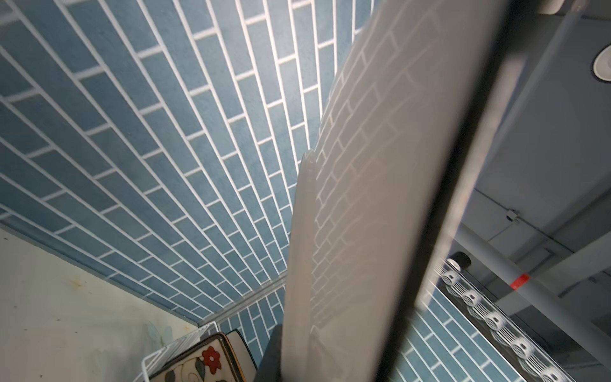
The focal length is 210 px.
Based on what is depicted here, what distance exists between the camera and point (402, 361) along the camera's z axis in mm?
68

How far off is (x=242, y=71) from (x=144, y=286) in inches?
22.06

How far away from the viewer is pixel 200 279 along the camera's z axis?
66.7 cm

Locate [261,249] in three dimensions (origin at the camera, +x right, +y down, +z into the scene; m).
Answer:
(-0.121, 0.129, 0.720)

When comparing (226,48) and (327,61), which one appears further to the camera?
(327,61)

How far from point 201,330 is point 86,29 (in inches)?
21.92

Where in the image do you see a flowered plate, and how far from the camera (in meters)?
[201,360], 0.073 meters

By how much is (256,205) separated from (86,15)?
1.357ft

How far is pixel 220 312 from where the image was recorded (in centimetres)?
83.5

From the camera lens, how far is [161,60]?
31.9 cm

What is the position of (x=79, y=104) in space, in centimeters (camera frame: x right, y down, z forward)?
(-31.0, -14.1, 30.6)

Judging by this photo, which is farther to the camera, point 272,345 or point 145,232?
point 145,232

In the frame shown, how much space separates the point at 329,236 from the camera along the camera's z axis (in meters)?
0.075

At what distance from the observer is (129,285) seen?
0.550m

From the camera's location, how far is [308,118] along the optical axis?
1.627 ft

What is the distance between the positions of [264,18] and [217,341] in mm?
425

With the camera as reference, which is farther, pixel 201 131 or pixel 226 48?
pixel 201 131

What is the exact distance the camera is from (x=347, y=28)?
1.352 feet
